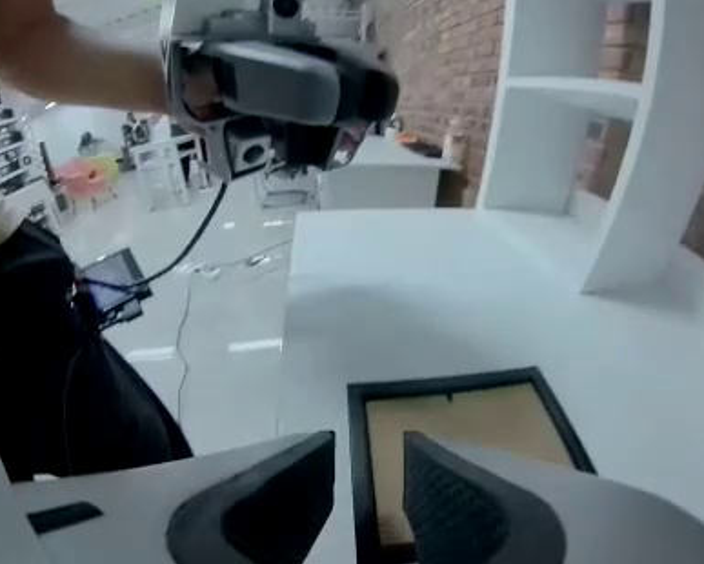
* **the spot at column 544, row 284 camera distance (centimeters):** 31.6
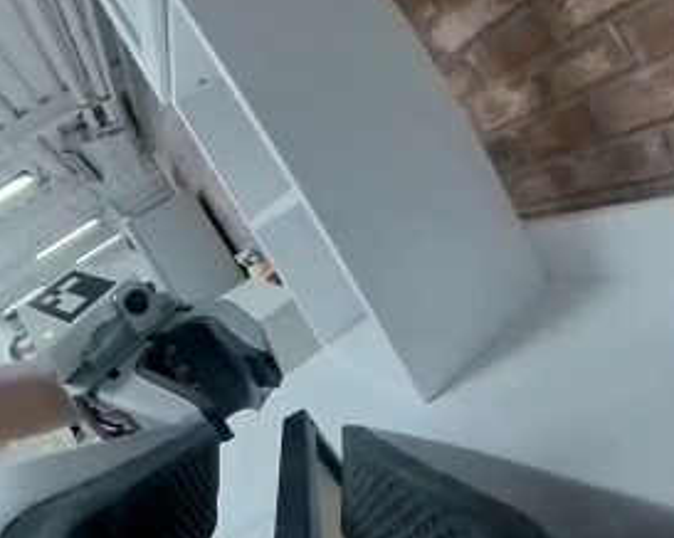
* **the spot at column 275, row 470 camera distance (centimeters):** 41.2
